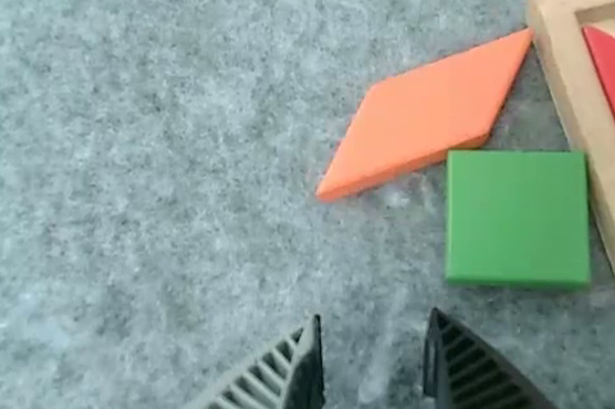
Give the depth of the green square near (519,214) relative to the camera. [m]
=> Maybe 0.146 m.
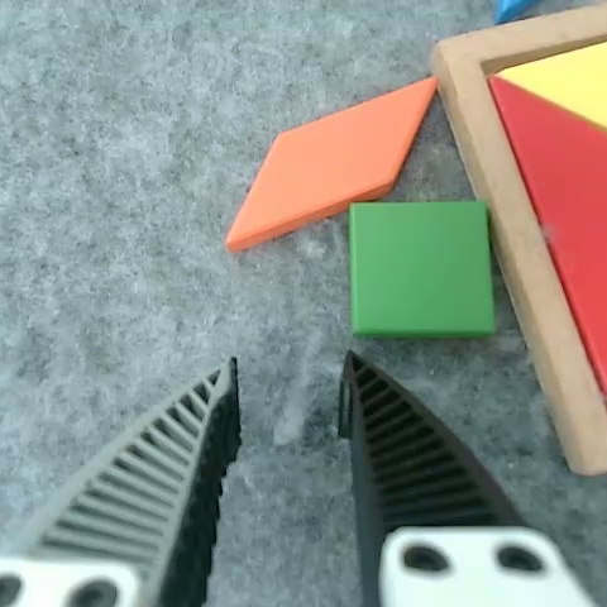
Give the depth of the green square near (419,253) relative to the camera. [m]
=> Maybe 0.144 m.
